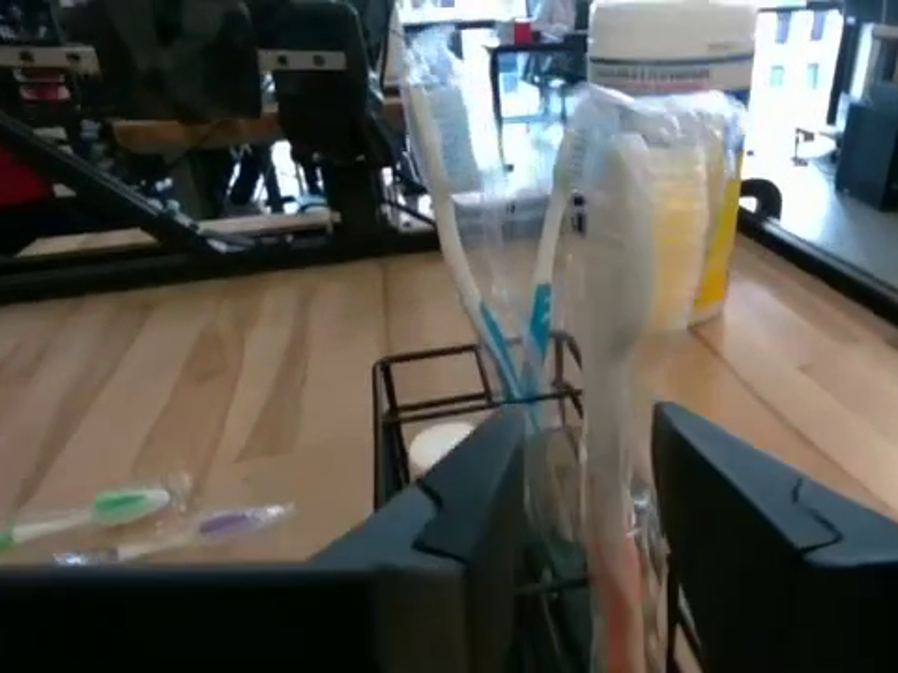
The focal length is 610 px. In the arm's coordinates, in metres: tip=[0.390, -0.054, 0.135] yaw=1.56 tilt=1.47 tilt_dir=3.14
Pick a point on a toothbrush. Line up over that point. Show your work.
Toothbrush: pixel (118, 507)
Spot straight below the gripper: (602, 523)
Gap right in the image ~ -0.222 m
Gap up in the image ~ 0.133 m
Image right, in the arm's axes = (cos(yaw), sin(yaw)) = (cos(1.56), sin(1.56)) = (0.011, 1.000)
Image up, in the arm's axes = (-sin(yaw), cos(yaw)) = (-1.000, 0.011)
Move = gap right * image right + gap up * image up = -0.222 * (0.011, 1.000) + 0.133 * (-1.000, 0.011) = (-0.135, -0.221) m
Goal = tip + move = (0.390, -0.054) + (-0.135, -0.221) = (0.255, -0.275) m
Length of the move = sqrt((-0.135)**2 + (-0.221)**2) = 0.259 m
Lined up before moving (within 0.02 m)? 0.259 >= 0.02, so no
